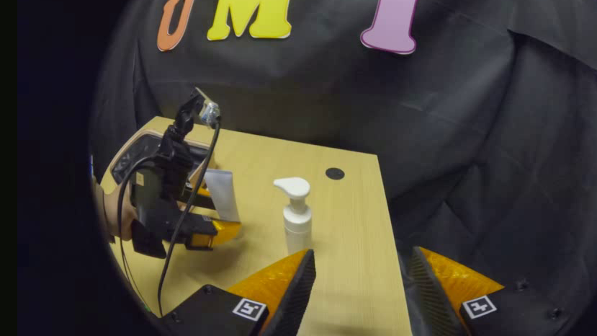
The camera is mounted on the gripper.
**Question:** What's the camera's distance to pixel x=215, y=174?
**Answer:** 34.4 cm

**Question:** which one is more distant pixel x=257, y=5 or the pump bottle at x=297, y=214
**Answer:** pixel x=257, y=5

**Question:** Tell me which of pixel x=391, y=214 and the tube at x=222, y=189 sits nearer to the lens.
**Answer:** the tube at x=222, y=189

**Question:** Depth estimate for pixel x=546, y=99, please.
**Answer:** 33.7 cm

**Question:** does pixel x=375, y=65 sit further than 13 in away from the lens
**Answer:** yes

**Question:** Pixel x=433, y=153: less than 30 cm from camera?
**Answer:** no

